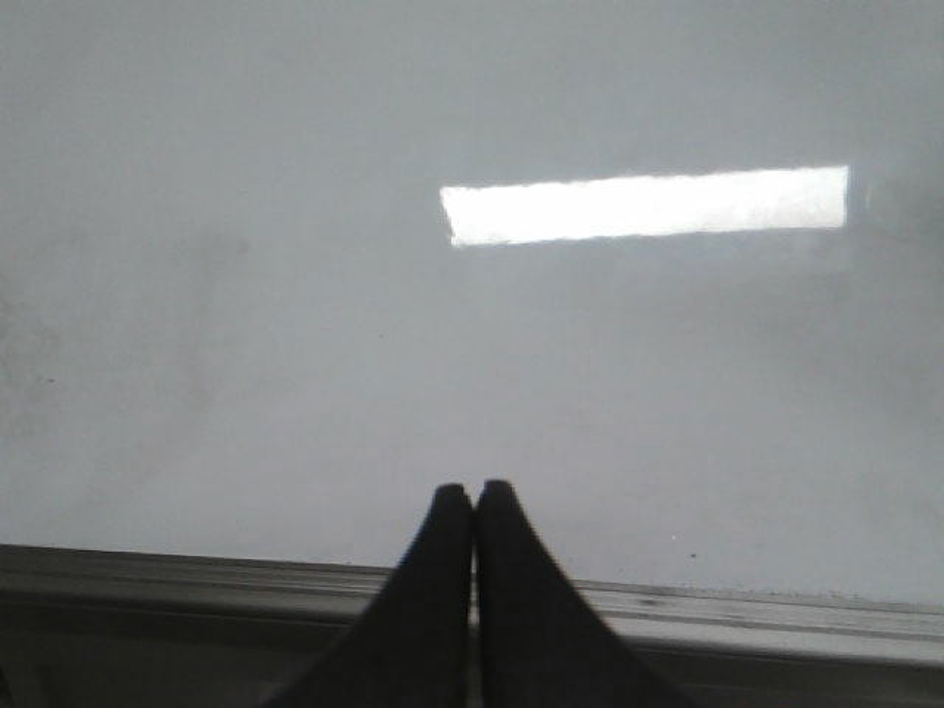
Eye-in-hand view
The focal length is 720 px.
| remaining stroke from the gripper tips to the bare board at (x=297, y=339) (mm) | 188 |
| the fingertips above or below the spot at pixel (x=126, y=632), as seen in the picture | above |
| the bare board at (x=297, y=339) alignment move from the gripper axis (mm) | 74 to the left, then 37 down |
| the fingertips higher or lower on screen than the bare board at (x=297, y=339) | lower |
